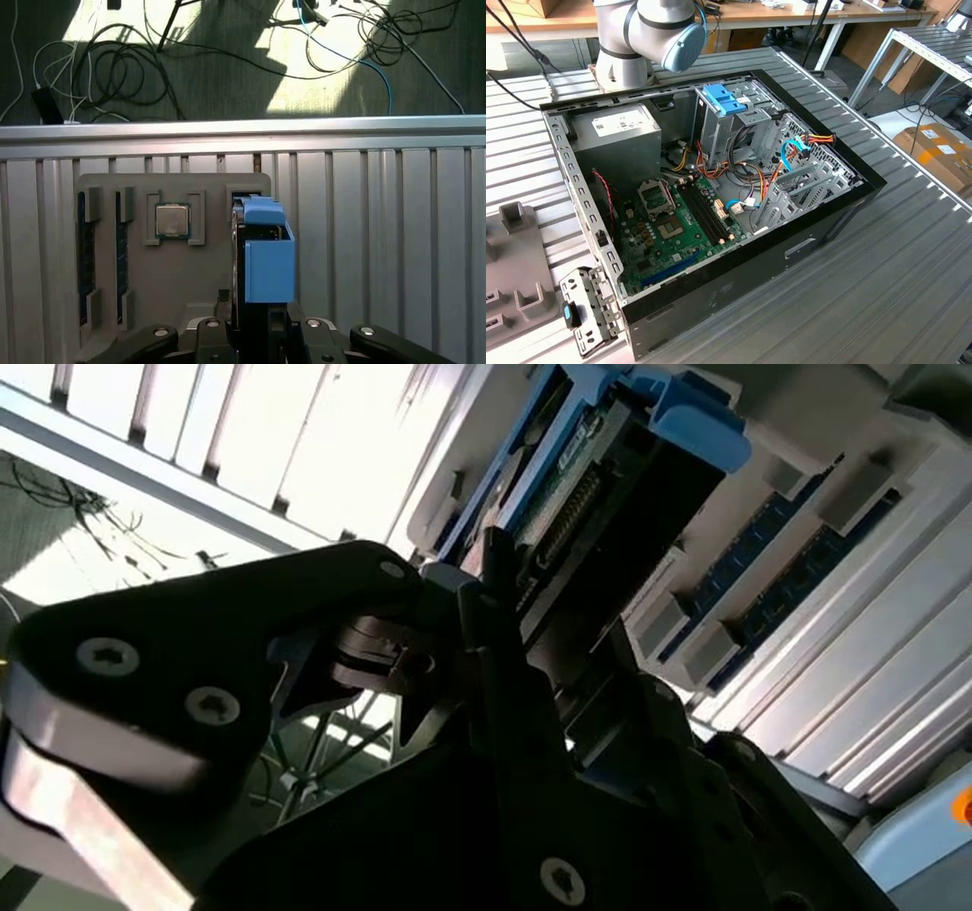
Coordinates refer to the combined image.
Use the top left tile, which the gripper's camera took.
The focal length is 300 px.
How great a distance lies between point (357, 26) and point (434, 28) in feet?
0.993

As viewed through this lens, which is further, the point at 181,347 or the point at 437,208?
the point at 437,208

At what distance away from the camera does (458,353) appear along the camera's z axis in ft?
1.119

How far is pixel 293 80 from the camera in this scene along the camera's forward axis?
1161 millimetres

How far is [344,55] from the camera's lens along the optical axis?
1161mm

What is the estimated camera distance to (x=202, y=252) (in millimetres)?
323

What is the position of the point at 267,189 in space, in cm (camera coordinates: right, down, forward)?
(2.7, 0.3, 32.4)

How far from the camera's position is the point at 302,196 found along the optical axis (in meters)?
0.334

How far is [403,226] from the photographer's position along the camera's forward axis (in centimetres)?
33.7

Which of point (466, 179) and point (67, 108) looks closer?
point (466, 179)

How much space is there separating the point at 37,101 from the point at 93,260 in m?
1.118

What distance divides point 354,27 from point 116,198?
120.6 centimetres

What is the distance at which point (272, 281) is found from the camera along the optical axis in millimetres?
115

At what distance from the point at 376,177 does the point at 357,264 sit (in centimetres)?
9.9

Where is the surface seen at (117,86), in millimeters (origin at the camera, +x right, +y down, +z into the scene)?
(-485, -387, 1152)

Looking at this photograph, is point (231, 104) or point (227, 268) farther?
point (231, 104)

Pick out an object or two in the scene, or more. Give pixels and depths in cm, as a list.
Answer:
- grey holder tray [206, 265]: 32.4 cm
- processor chip [172, 220]: 31.1 cm
- disk [263, 254]: 11.6 cm

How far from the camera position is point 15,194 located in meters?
0.325
